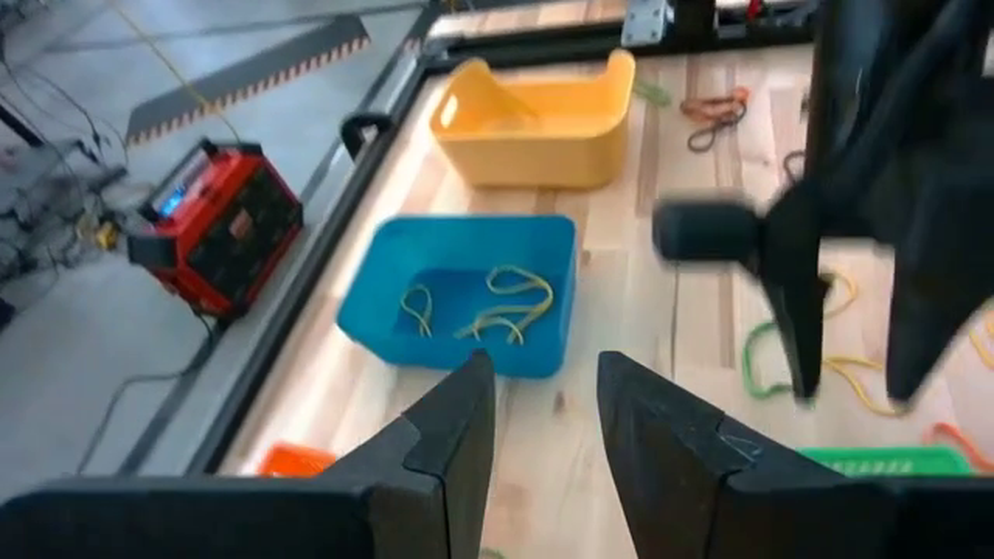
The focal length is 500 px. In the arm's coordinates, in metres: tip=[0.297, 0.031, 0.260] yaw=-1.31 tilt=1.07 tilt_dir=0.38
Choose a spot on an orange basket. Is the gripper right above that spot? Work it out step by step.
Orange basket: pixel (295, 460)
Where the gripper would land: below the image
Gap right in the image ~ -0.209 m
Gap up in the image ~ 0.078 m
Image right, in the arm's axes = (cos(yaw), sin(yaw)) = (cos(-1.31), sin(-1.31)) = (0.258, -0.966)
Image up, in the arm's axes = (-sin(yaw), cos(yaw)) = (0.966, 0.258)
Move = gap right * image right + gap up * image up = -0.209 * (0.258, -0.966) + 0.078 * (0.966, 0.258) = (0.021, 0.222) m
New position = tip + move = (0.297, 0.031) + (0.021, 0.222) = (0.318, 0.253) m
Distance to move = sqrt(0.021**2 + 0.222**2) = 0.223 m
Lined up (within 0.02 m)? 0.223 >= 0.02, so no
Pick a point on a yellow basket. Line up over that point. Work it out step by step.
Yellow basket: pixel (516, 145)
Where the gripper would land: below the image
Gap right in the image ~ -0.037 m
Gap up in the image ~ 0.362 m
Image right, in the arm's axes = (cos(yaw), sin(yaw)) = (cos(-1.31), sin(-1.31)) = (0.258, -0.966)
Image up, in the arm's axes = (-sin(yaw), cos(yaw)) = (0.966, 0.258)
Move = gap right * image right + gap up * image up = -0.037 * (0.258, -0.966) + 0.362 * (0.966, 0.258) = (0.340, 0.129) m
New position = tip + move = (0.297, 0.031) + (0.340, 0.129) = (0.637, 0.160) m
Distance to move = sqrt(0.340**2 + 0.129**2) = 0.364 m
Already lined up (within 0.02 m)? 0.364 >= 0.02, so no
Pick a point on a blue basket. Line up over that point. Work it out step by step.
Blue basket: pixel (440, 253)
Where the gripper would land: below the image
Gap right in the image ~ -0.123 m
Gap up in the image ~ 0.280 m
Image right, in the arm's axes = (cos(yaw), sin(yaw)) = (cos(-1.31), sin(-1.31)) = (0.258, -0.966)
Image up, in the arm's axes = (-sin(yaw), cos(yaw)) = (0.966, 0.258)
Move = gap right * image right + gap up * image up = -0.123 * (0.258, -0.966) + 0.280 * (0.966, 0.258) = (0.239, 0.191) m
New position = tip + move = (0.297, 0.031) + (0.239, 0.191) = (0.536, 0.222) m
Distance to move = sqrt(0.239**2 + 0.191**2) = 0.306 m
Already lined up (within 0.02 m)? 0.306 >= 0.02, so no
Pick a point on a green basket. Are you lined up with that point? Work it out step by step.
Green basket: pixel (898, 460)
Where the gripper would land: below the image
Gap right in the image ~ 0.163 m
Gap up in the image ~ 0.045 m
Image right, in the arm's axes = (cos(yaw), sin(yaw)) = (cos(-1.31), sin(-1.31)) = (0.258, -0.966)
Image up, in the arm's axes = (-sin(yaw), cos(yaw)) = (0.966, 0.258)
Move = gap right * image right + gap up * image up = 0.163 * (0.258, -0.966) + 0.045 * (0.966, 0.258) = (0.086, -0.146) m
New position = tip + move = (0.297, 0.031) + (0.086, -0.146) = (0.383, -0.115) m
Distance to move = sqrt(0.086**2 + (-0.146)**2) = 0.169 m
Lined up (within 0.02 m)? 0.169 >= 0.02, so no
